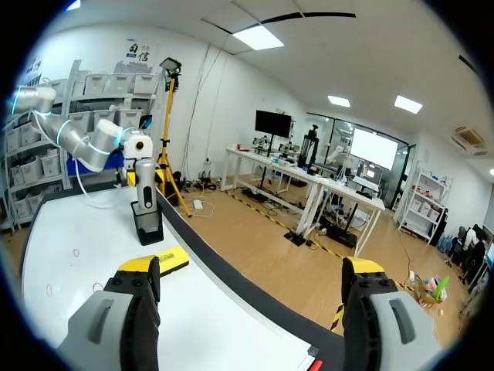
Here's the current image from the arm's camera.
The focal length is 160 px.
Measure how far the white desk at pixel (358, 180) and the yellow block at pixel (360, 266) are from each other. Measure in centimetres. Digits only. 196.8
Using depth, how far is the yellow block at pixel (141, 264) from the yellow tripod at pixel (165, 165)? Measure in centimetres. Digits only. 190.1
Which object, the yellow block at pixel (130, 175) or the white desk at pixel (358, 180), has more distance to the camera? white desk
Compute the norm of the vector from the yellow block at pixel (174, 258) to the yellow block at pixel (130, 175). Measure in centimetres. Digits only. 21.2
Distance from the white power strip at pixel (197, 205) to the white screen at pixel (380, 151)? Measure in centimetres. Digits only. 244.8
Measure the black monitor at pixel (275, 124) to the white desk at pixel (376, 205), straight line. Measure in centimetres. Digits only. 182.1
